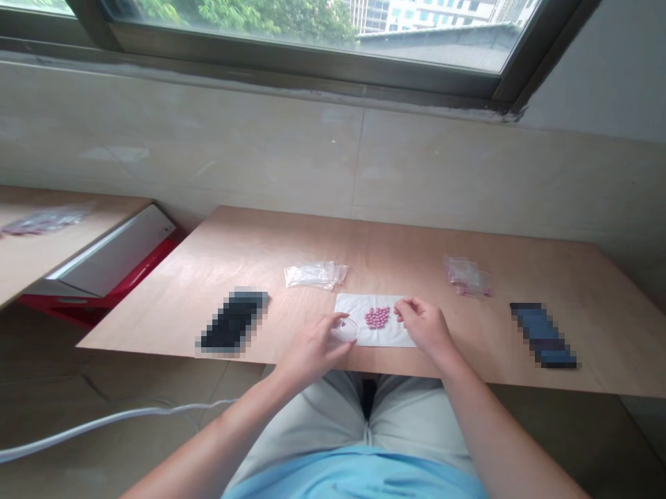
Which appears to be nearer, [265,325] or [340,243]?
[265,325]

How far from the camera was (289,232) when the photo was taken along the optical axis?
66.7 centimetres

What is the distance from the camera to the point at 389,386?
1.424 feet

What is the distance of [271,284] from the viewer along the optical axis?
0.53m

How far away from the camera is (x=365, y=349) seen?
1.344ft

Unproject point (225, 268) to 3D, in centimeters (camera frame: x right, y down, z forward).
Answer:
(-24.5, 5.9, 56.2)

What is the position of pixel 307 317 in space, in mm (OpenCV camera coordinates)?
(-49, 182, 465)

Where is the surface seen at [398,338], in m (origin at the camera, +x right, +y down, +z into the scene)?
(0.128, 0.230, 0.424)

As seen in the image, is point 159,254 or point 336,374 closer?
point 336,374

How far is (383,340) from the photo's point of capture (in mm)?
422

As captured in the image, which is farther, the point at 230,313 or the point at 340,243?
the point at 340,243

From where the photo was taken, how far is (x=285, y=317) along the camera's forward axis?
46.3 cm

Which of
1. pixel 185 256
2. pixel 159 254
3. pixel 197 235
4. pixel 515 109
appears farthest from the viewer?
pixel 159 254

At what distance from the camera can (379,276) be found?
0.54 meters

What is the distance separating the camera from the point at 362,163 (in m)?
0.55

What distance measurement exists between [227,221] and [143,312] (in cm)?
35.2

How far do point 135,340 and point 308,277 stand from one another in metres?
0.33

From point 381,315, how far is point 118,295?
0.70 m

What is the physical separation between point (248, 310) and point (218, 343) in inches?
3.13

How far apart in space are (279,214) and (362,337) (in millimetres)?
522

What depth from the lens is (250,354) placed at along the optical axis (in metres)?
0.42

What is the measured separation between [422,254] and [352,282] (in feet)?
0.74

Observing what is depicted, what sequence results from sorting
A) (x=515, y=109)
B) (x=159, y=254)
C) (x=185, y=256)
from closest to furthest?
(x=515, y=109), (x=185, y=256), (x=159, y=254)
